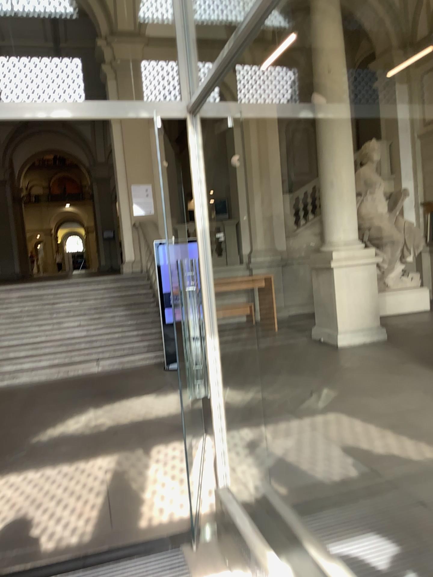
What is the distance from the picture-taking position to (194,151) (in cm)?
256

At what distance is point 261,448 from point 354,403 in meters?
1.25

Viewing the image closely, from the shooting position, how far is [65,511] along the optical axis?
3.01m

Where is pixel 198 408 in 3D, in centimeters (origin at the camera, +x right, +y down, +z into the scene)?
(-18, 131, 498)

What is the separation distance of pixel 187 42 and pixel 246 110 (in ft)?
1.63

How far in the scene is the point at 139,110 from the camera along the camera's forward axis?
2.48 metres

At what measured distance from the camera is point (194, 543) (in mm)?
2652

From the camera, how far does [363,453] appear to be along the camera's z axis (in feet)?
11.5

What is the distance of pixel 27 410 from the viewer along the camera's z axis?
16.3 ft

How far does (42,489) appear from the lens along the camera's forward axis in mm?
3334

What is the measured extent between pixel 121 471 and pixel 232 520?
161cm

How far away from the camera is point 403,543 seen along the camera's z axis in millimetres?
2416

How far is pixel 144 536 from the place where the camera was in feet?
8.84

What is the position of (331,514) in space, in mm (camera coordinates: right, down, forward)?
(664, 1328, 2744)

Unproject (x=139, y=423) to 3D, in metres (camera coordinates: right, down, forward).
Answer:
(-0.72, 1.34, 4.55)

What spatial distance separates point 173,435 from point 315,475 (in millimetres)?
1428
